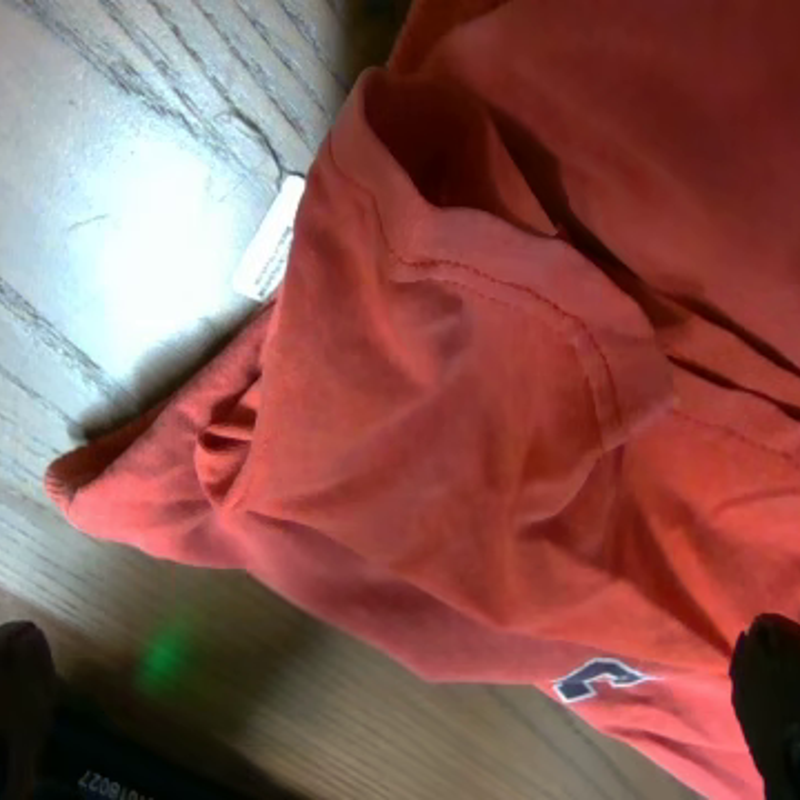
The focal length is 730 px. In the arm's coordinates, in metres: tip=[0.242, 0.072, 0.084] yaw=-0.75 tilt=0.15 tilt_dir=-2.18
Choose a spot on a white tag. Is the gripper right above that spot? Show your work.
White tag: at (258, 276)
Going straight down, the gripper lands at: (384, 358)
Gap right in the image ≈ -0.029 m
Gap up in the image ≈ 0.010 m
Image right, in the arm's axes = (cos(yaw), sin(yaw)) = (cos(-0.75), sin(-0.75)) = (0.732, -0.682)
Image up, in the arm's axes = (-sin(yaw), cos(yaw)) = (0.682, 0.732)
Move = gap right × image right + gap up × image up = -0.029 × (0.732, -0.682) + 0.010 × (0.682, 0.732) = (-0.014, 0.027) m
New position = tip + move = (0.242, 0.072) + (-0.014, 0.027) = (0.228, 0.099) m
Length of the move = √((-0.014)² + 0.027²) = 0.030 m
Lined up (within 0.02 m)? 0.030 ≥ 0.02, so no
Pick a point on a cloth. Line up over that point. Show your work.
Cloth: at (647, 392)
Going straight down, the gripper lands at: (384, 358)
Gap right in the image ≈ 0.059 m
Gap up in the image ≈ -0.008 m
Image right, in the arm's axes = (cos(yaw), sin(yaw)) = (cos(-0.75), sin(-0.75)) = (0.732, -0.682)
Image up, in the arm's axes = (-sin(yaw), cos(yaw)) = (0.682, 0.732)
Move = gap right × image right + gap up × image up = 0.059 × (0.732, -0.682) + (-0.008) × (0.682, 0.732) = (0.038, -0.046) m
New position = tip + move = (0.242, 0.072) + (0.038, -0.046) = (0.280, 0.026) m
Length of the move = √(0.038² + (-0.046)²) = 0.060 m
Already lined up (within 0.02 m)? 0.060 ≥ 0.02, so no
